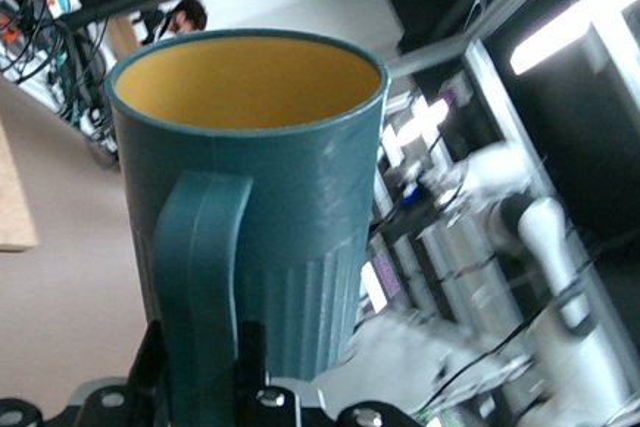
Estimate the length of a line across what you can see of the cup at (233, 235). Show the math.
Real size ≈ 6.2 cm
Opposite edges: (135, 252), (370, 212)
Apparent size = √((370 - 135)² + (252 - 212)²) = 238 px
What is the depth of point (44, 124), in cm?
103.3
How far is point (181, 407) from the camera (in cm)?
13.3
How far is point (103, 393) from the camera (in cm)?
11.9
